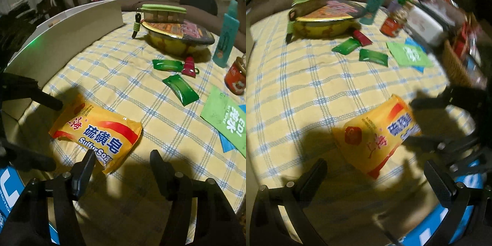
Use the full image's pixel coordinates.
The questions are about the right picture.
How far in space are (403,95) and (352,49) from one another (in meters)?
0.121

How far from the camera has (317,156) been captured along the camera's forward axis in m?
0.117

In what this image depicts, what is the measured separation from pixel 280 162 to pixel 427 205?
21.4 cm

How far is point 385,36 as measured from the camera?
226 millimetres

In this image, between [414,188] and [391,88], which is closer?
[414,188]

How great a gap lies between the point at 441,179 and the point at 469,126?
0.265 meters

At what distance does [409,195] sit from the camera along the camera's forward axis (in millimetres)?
131

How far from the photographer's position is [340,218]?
0.100 meters

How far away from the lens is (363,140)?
12.1cm

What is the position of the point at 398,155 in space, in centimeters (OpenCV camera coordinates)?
(3.9, 4.2, 14.7)

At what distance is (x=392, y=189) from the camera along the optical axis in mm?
128

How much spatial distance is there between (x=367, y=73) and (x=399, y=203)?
197 mm

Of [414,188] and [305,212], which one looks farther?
[414,188]

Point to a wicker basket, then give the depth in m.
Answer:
[457,62], 0.188 m

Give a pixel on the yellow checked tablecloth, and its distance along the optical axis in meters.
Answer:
[303, 90], 0.131 meters

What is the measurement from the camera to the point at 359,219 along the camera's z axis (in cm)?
10.5

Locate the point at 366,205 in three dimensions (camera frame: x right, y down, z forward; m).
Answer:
(-0.004, 0.097, 0.114)

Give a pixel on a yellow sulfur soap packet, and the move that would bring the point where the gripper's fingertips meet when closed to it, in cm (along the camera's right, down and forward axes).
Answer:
[378, 136], offset (0.3, -2.3, -0.6)

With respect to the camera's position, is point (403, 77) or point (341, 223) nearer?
point (341, 223)

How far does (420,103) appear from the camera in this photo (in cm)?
16.1
